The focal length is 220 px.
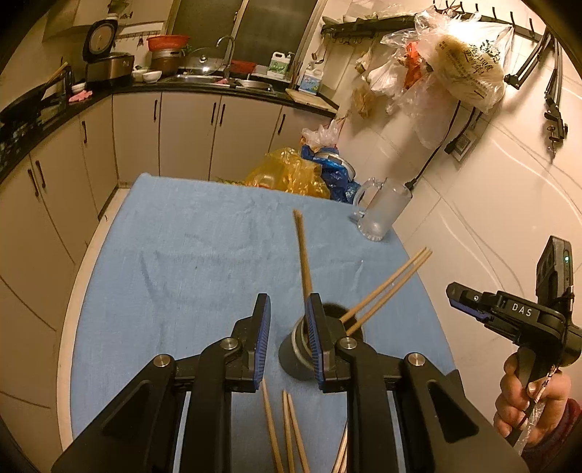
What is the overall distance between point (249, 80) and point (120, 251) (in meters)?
1.48

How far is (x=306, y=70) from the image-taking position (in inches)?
51.60

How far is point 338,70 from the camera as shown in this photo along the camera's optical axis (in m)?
1.15

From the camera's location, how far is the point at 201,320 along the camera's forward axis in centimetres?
28.6

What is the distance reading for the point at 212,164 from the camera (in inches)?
53.89

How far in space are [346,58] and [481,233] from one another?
1313mm

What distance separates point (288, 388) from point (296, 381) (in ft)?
0.05

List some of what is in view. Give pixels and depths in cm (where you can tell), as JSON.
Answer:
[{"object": "mug", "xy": [382, 209], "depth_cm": 49.5}, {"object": "dark holder", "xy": [293, 353], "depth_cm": 23.7}, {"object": "blue cloth", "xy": [204, 240], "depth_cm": 38.2}, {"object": "chopsticks", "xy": [303, 251]}]

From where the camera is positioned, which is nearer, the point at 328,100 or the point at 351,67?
the point at 351,67

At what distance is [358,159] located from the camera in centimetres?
102.0

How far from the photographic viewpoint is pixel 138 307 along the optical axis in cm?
26.1

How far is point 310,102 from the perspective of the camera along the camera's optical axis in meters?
1.20

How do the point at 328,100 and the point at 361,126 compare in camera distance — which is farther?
the point at 328,100

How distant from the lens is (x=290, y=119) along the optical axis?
48.26 inches

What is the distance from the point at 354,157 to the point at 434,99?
59.2 centimetres

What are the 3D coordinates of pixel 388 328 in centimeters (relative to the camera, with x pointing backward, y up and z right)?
(-37.7, -16.4, 19.0)

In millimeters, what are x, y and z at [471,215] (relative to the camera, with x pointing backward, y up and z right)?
(-473, 77, 513)

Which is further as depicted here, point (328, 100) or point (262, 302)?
point (328, 100)
